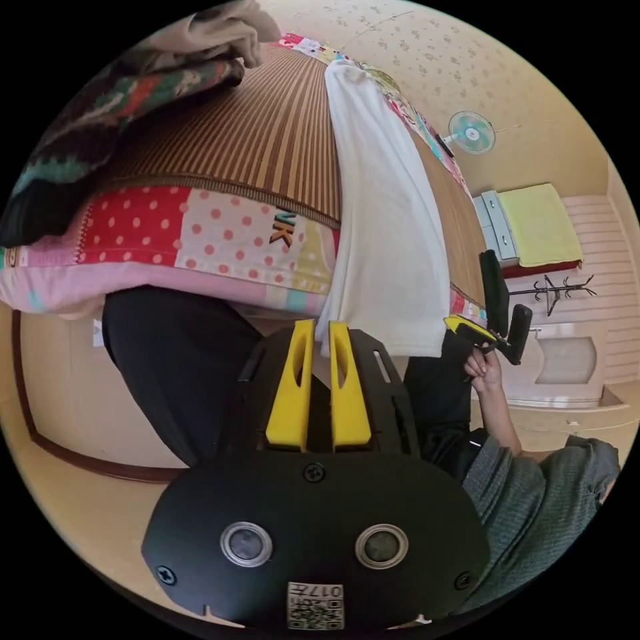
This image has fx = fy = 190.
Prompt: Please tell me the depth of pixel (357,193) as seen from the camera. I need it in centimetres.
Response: 23.6 centimetres.

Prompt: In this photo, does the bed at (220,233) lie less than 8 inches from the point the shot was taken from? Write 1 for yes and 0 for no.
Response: 1

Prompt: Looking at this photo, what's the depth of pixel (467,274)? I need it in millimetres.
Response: 575 millimetres.

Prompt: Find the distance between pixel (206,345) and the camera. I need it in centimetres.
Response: 13.4 centimetres.

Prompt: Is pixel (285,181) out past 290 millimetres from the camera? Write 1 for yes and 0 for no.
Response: 0

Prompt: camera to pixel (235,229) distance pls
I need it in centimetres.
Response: 15.3 centimetres.

